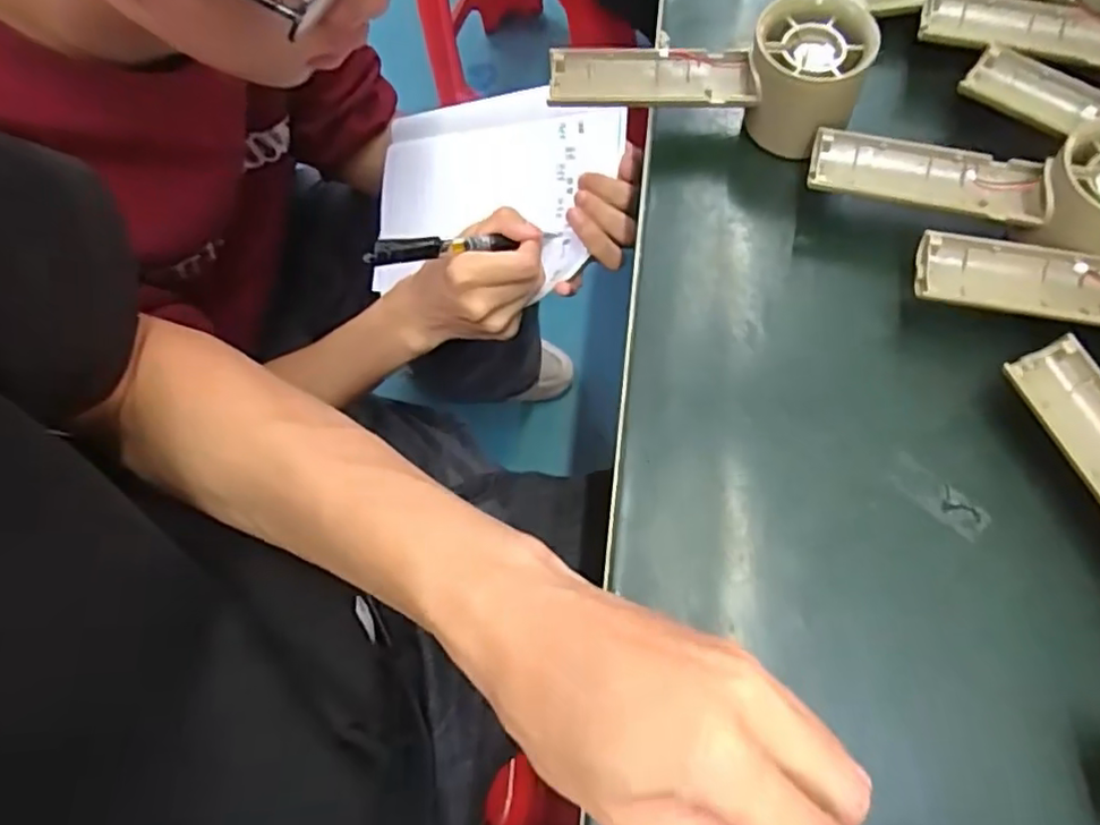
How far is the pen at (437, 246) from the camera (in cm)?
47.1
